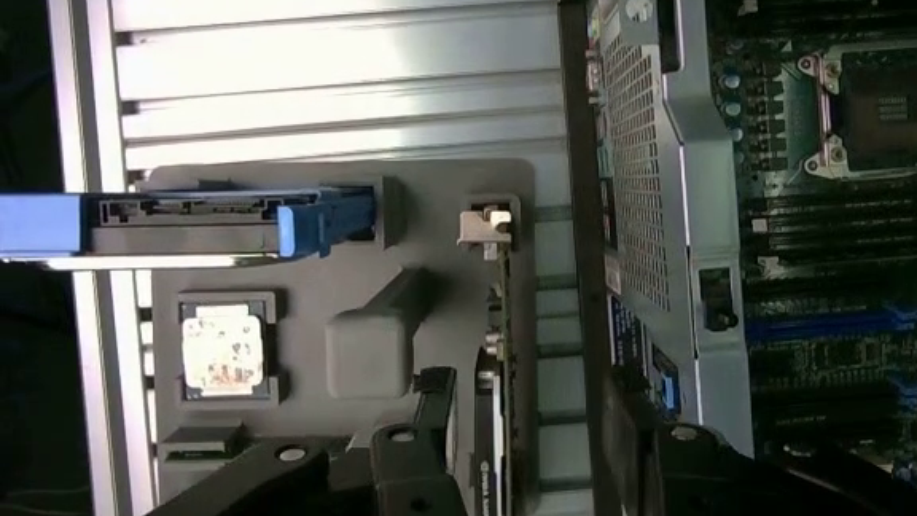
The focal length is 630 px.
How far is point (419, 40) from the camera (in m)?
0.36
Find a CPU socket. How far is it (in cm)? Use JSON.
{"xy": [889, 97], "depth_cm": 34.5}
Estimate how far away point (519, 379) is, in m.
0.36
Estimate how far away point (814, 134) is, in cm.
34.6
